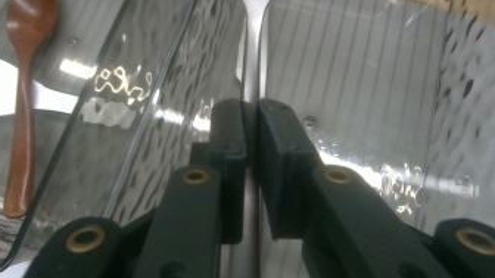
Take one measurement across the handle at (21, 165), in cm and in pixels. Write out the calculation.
Physical size ≈ 8.7 cm
Edge pixels: (16, 216), (30, 83)
Apparent size = √((30 − 16)² + (216 − 83)²) = 134 px
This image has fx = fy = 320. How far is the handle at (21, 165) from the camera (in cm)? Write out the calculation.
Distance from the camera = focal length × physical size / apparent size = 320 × 8.7 / 134 = 20.8 cm
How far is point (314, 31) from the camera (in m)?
0.23
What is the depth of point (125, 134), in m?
0.20
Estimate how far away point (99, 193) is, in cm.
19.1
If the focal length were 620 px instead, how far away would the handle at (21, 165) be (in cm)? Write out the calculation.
Distance from the camera = focal length × physical size / apparent size = 620 × 8.7 / 134 = 40.3 cm
